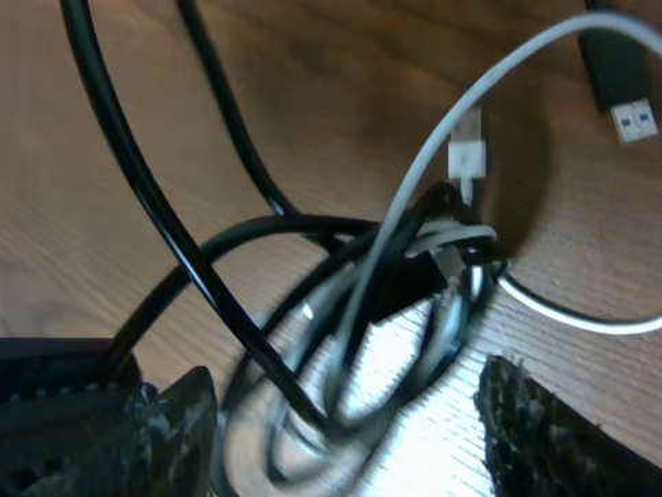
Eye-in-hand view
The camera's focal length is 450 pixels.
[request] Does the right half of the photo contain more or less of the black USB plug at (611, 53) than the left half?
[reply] more
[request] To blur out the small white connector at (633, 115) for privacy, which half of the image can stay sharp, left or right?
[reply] left
